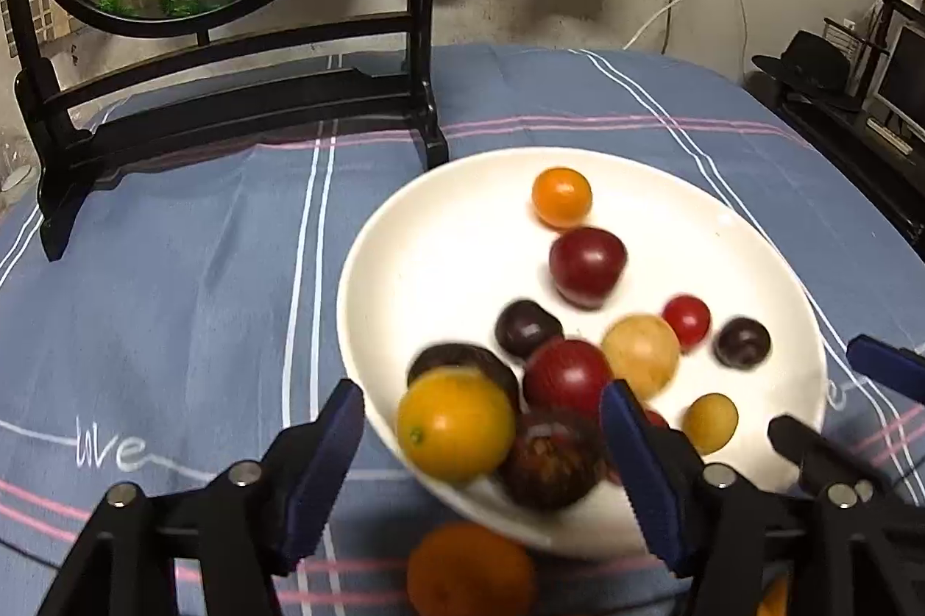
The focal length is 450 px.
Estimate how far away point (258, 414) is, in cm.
18.4
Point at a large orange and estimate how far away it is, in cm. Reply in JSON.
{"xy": [470, 580], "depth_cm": 11.7}
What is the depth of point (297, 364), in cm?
20.4
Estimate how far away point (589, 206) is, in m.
0.27
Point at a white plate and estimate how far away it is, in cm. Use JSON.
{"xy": [458, 245], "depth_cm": 26.0}
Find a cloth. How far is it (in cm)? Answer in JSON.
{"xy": [151, 358], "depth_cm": 19.5}
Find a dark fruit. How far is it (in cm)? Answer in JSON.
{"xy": [523, 324], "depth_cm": 20.0}
